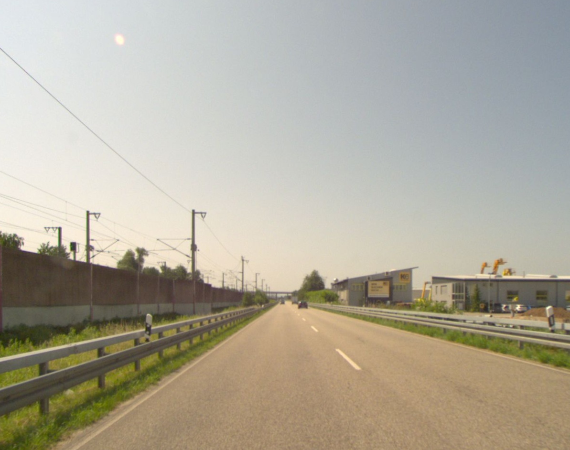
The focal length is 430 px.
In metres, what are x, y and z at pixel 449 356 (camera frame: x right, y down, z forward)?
(4.66, 3.70, 11.88)

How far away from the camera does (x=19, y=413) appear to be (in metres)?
4.72

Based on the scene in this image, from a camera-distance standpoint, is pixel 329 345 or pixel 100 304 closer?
pixel 329 345

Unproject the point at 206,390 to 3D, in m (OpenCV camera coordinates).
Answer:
(-1.51, 3.15, 7.90)

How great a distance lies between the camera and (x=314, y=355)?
12481 millimetres

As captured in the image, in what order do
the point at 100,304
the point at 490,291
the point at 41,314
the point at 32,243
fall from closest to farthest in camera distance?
1. the point at 41,314
2. the point at 100,304
3. the point at 32,243
4. the point at 490,291

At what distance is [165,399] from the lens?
717 centimetres

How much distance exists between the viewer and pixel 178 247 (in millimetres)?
50613

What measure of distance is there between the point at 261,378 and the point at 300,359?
9.02 feet

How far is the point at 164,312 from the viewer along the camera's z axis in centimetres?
3590

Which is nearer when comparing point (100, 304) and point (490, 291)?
point (100, 304)

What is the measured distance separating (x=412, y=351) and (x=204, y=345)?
6997mm

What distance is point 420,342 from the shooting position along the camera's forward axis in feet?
50.4

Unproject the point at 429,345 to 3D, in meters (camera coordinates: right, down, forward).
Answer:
(4.93, 4.14, 14.44)

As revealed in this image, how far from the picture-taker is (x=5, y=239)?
6752 centimetres

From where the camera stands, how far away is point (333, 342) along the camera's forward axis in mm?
15685

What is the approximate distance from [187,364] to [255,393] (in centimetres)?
399

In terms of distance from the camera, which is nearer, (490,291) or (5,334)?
(5,334)

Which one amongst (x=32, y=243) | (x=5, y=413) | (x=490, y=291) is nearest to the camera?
(x=5, y=413)

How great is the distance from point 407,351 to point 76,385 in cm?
963

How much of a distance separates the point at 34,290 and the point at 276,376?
13145 mm

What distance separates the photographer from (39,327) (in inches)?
690

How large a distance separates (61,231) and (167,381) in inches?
2713
